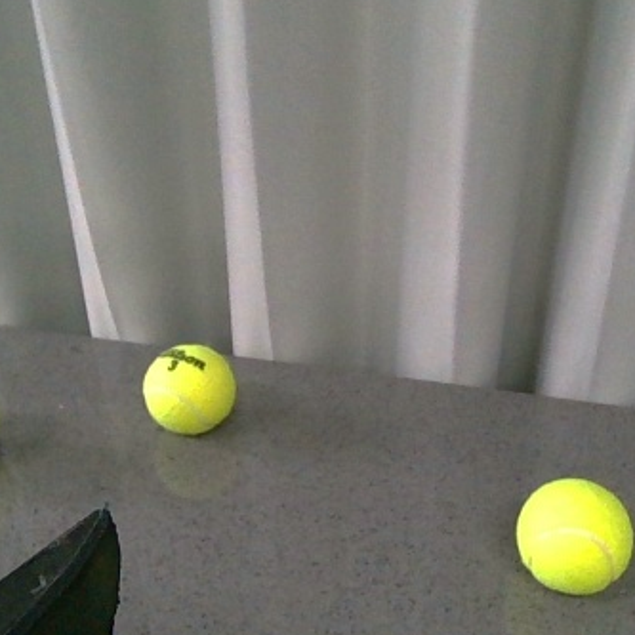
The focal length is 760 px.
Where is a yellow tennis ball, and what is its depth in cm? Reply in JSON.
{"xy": [574, 527], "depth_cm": 43.0}
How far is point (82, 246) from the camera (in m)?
0.659
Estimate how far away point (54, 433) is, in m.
0.595
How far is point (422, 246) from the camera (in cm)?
61.0
